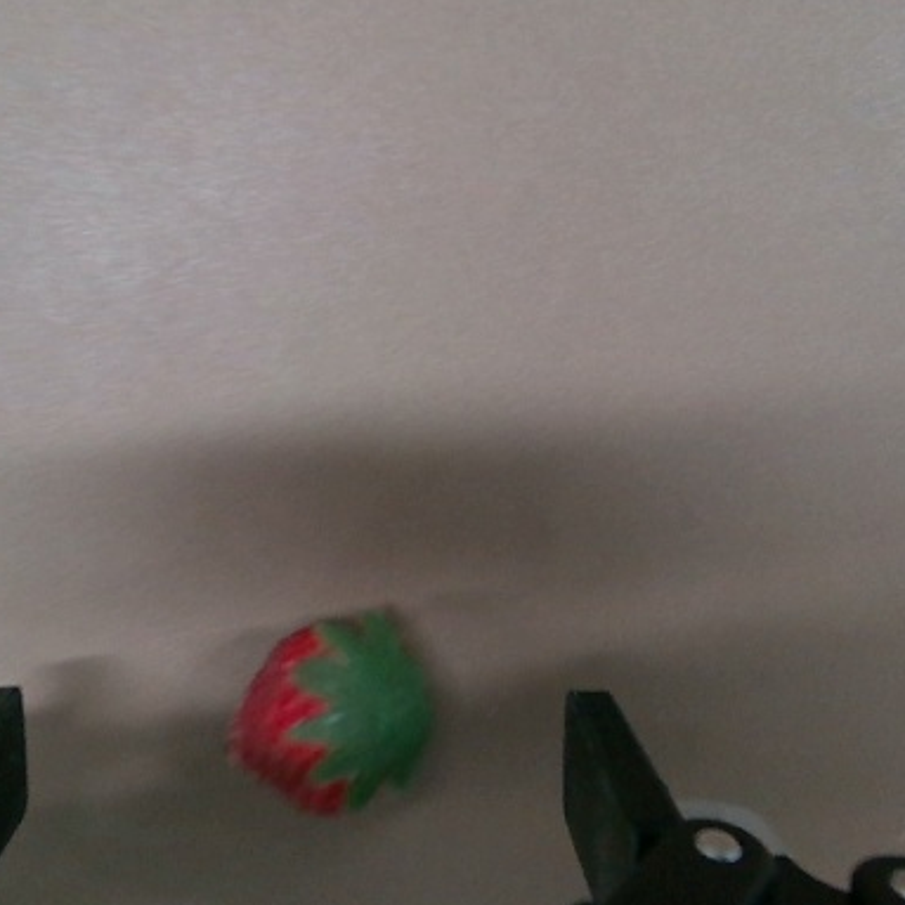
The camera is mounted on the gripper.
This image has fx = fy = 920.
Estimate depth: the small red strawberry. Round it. around 6 inches
